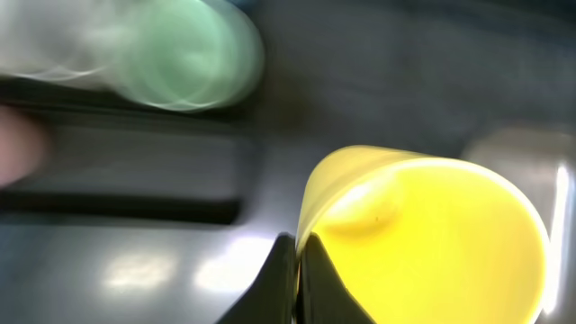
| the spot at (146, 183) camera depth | 281 millimetres |
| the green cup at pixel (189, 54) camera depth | 287 millimetres |
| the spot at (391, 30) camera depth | 341 millimetres |
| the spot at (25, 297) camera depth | 259 millimetres |
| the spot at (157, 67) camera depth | 280 millimetres |
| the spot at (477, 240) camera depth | 130 millimetres |
